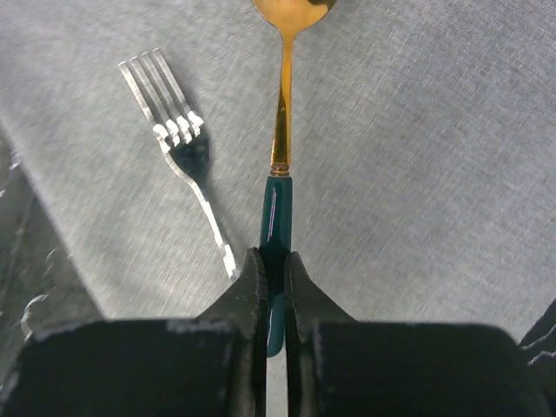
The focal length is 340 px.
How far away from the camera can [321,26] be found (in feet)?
0.487

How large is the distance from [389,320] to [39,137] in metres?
0.203

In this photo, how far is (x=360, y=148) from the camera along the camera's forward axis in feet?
0.537

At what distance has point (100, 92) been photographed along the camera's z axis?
6.11 inches

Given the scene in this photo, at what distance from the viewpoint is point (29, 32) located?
14.7 centimetres

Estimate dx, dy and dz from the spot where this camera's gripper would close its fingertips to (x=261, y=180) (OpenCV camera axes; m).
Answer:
(-0.008, -0.035, 0.019)

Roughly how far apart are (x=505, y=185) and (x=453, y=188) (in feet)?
0.087

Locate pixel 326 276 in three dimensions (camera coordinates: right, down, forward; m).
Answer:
(0.024, 0.035, 0.183)

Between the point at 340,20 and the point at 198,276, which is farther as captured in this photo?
the point at 198,276

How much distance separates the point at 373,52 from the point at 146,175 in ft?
0.398

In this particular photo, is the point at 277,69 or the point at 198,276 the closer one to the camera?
the point at 277,69

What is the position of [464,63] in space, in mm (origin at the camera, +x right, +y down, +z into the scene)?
(83, -68, 153)

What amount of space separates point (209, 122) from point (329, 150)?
0.058m

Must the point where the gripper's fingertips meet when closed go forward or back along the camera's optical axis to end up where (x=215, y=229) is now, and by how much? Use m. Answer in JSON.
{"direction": "forward", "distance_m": 0.026}

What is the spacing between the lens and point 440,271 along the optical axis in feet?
0.601

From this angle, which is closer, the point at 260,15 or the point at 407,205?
the point at 260,15

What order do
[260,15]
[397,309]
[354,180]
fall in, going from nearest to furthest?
[260,15], [354,180], [397,309]

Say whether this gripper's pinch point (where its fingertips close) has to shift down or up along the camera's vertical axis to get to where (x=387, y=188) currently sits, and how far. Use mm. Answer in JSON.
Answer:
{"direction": "up", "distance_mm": 31}

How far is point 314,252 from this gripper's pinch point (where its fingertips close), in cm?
3.6

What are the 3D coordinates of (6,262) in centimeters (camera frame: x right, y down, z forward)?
(-14.9, 2.7, 18.2)

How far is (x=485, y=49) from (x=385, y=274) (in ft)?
0.385

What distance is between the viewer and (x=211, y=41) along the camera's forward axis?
5.89 inches

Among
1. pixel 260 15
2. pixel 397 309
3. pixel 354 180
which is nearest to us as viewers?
pixel 260 15

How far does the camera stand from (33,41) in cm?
14.8

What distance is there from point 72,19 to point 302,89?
105mm

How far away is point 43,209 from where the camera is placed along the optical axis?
17.2cm

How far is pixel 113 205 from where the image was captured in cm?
16.9
